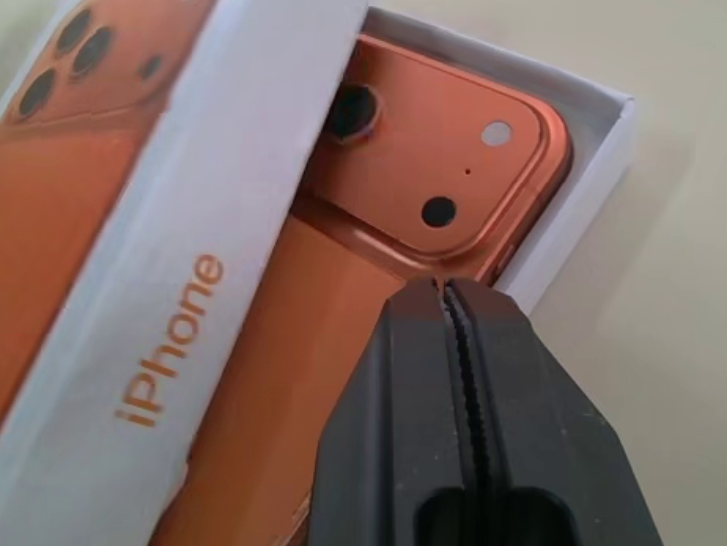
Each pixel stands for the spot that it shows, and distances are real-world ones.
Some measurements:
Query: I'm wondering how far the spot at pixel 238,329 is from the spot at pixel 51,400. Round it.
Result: Approximately 0.03 metres
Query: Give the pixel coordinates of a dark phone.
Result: Not in frame
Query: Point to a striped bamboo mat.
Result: No striped bamboo mat in view
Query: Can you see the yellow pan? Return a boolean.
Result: False
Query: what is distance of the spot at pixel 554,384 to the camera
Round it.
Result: Approximately 0.07 metres
